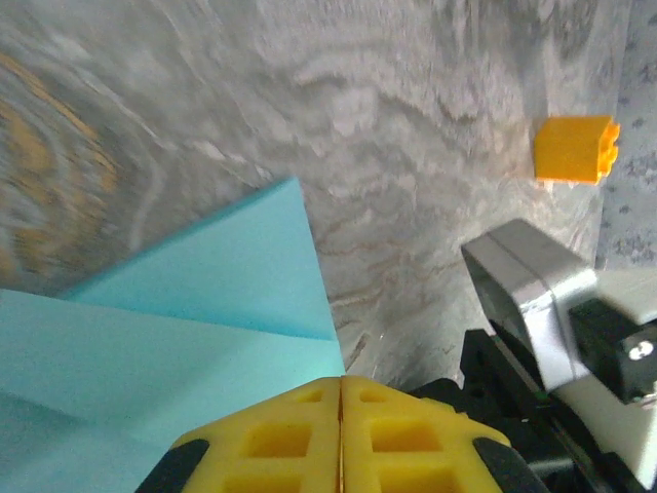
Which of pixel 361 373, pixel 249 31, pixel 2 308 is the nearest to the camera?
pixel 2 308

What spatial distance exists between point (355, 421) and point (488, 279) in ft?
0.250

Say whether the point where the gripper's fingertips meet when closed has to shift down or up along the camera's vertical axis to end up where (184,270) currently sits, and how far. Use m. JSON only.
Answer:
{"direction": "up", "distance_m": 0.029}

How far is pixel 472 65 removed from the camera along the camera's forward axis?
18.8 centimetres

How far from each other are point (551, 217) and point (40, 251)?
0.351 metres

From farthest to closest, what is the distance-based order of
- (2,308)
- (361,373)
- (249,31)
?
(361,373) > (249,31) > (2,308)

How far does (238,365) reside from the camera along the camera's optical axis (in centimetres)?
10.9

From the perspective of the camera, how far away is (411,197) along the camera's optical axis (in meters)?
0.170

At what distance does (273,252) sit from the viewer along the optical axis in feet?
0.388

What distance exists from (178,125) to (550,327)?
10.9cm

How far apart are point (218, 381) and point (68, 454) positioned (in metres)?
0.034

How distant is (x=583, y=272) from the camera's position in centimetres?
10.6

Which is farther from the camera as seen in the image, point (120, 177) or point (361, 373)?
point (361, 373)

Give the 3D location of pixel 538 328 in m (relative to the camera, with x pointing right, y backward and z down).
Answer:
(0.057, -0.110, 0.022)

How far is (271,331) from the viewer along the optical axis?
0.122m

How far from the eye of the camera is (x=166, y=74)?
0.088 metres

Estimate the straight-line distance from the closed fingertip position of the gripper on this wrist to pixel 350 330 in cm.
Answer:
6.3

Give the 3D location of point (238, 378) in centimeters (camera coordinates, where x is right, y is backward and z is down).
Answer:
(-2.6, -10.9, 3.6)

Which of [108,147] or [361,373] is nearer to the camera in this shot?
[108,147]

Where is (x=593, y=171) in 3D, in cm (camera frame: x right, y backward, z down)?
(16.5, -25.3, -4.8)

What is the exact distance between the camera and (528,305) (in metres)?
0.108

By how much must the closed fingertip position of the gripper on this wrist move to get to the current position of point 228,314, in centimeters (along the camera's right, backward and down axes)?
(-3.0, -1.6, -1.7)

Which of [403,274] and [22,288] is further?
[403,274]

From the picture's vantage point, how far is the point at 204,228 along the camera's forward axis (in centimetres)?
10.0

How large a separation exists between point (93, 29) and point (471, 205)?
0.183 meters

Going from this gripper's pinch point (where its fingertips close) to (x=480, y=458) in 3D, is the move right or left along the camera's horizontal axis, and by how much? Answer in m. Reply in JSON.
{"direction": "right", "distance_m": 0.020}
